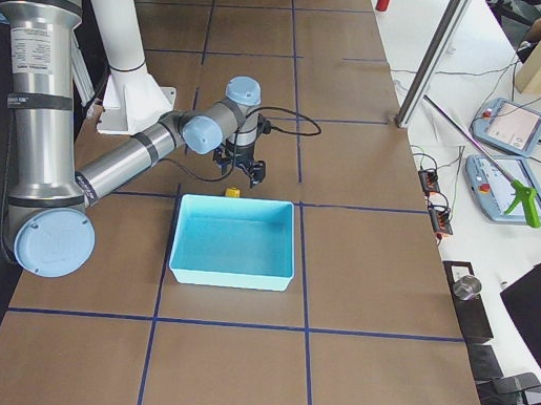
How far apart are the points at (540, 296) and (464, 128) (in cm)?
87.6
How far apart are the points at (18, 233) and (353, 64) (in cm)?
152.0
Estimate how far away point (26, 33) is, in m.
0.56
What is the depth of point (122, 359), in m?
0.96
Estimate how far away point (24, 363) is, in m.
0.96
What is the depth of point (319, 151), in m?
1.38
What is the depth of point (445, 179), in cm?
143.0
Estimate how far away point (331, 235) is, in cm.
117.5
